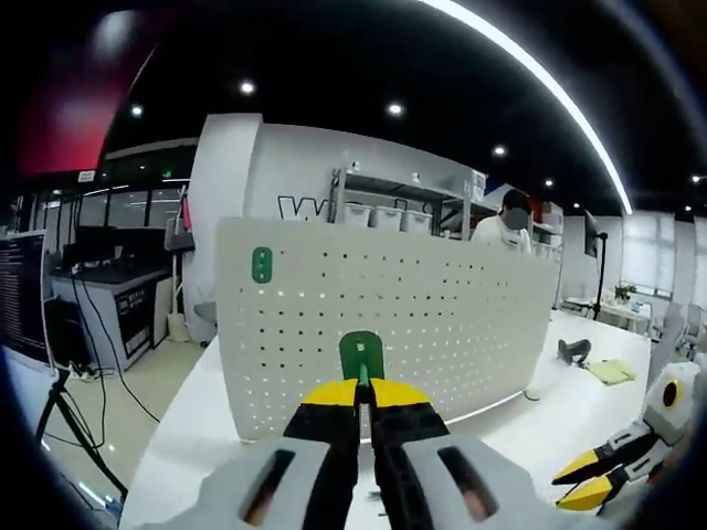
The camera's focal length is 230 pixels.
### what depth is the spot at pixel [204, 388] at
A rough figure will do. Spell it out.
Forty-one centimetres.

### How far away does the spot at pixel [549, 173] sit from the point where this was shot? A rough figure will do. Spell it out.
Two hundred ninety-six centimetres.

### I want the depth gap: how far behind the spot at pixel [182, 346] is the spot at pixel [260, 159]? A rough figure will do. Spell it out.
Fifty-seven centimetres.

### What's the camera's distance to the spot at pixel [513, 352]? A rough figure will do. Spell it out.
Forty-two centimetres.

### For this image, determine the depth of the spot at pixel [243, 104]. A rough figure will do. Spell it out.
Two hundred thirteen centimetres.

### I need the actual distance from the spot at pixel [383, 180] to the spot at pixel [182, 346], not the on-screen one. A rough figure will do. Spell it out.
Two hundred seventy centimetres.

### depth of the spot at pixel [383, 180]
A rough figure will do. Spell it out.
Two hundred twenty-seven centimetres.

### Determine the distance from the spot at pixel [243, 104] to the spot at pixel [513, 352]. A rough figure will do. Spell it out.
Three hundred thirty-nine centimetres.

